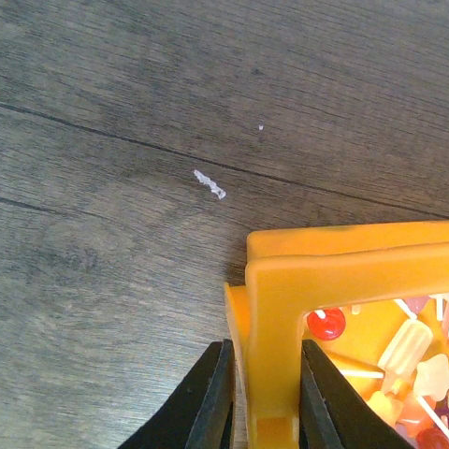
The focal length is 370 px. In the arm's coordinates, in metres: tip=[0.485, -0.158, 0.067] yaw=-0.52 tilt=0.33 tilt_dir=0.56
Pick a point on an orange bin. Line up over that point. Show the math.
Orange bin: at (301, 271)
Spot straight below the gripper: (263, 361)
Error right in the image ~ 0.005 m
Error up in the image ~ 0.029 m
Image right, in the arm's axes = (cos(yaw), sin(yaw)) = (cos(-0.52), sin(-0.52)) = (0.868, -0.497)
Image up, in the arm's axes = (-sin(yaw), cos(yaw)) = (0.497, 0.868)
Move = error right * image right + error up * image up = 0.005 * (0.868, -0.497) + 0.029 * (0.497, 0.868) = (0.019, 0.023) m
New position = tip + move = (0.485, -0.158) + (0.019, 0.023) = (0.504, -0.135) m
Length of the move = sqrt(0.019**2 + 0.023**2) = 0.030 m
Already lined up (within 0.02 m)? 0.030 >= 0.02, so no
